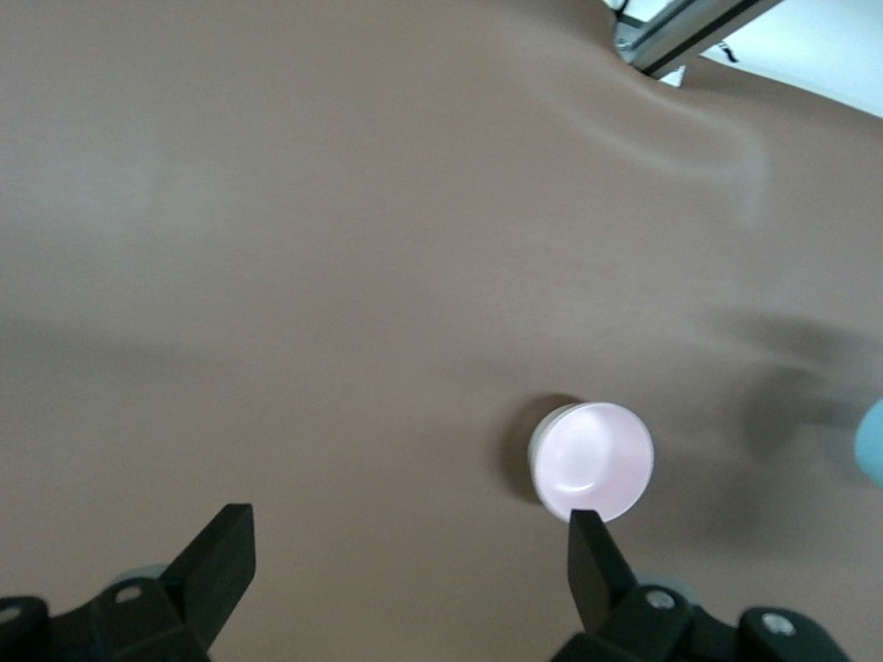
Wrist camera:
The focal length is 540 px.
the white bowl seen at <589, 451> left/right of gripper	right
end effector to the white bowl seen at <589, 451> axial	37.7 centimeters
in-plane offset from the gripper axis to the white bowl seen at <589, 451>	right: 15.7 centimeters, down: 8.9 centimeters
